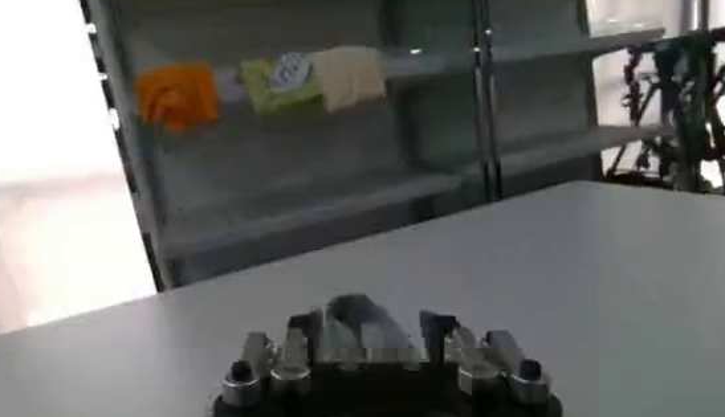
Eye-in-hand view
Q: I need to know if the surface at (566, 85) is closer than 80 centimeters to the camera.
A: No.
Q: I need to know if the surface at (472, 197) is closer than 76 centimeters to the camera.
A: No.
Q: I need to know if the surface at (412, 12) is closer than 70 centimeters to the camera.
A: No.
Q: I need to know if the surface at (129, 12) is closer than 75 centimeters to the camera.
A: No.
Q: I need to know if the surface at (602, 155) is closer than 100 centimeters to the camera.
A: No.
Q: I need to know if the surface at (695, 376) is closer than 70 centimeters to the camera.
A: Yes.
